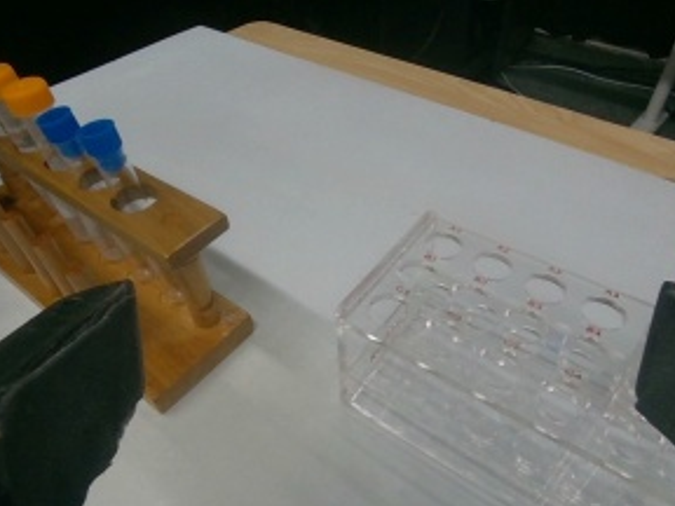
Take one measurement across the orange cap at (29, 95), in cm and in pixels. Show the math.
Actual size ~ 2.2 cm
Edges: (7, 107), (49, 86)
Size in pixels = sqrt((49 - 7)**2 + (107 - 86)**2) = 47 px
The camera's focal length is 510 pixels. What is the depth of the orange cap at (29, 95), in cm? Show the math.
Depth = focal length * actual size / size in pixels = 510 * 2.2 / 47 = 23.9 cm
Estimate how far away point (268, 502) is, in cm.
22.4
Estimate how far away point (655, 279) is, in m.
0.309
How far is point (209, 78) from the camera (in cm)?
52.7
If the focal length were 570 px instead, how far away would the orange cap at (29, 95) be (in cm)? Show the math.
Depth = focal length * actual size / size in pixels = 570 * 2.2 / 47 = 26.7 cm
